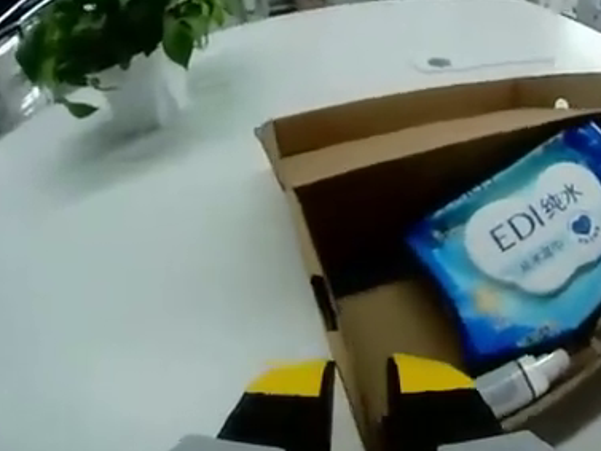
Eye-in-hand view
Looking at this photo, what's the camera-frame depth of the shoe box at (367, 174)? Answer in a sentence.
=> From where the picture was taken, the shoe box at (367, 174) is about 194 mm away.
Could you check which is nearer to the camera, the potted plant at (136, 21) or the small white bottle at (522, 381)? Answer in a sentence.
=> Between the potted plant at (136, 21) and the small white bottle at (522, 381), the one that comes first in depth is the small white bottle.
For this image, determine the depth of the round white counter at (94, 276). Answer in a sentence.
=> Relative to the camera, the round white counter at (94, 276) sits at a depth of 307 mm.
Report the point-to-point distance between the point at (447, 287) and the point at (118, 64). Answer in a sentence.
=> The 3D distance between the point at (447, 287) and the point at (118, 64) comes to 469 mm.
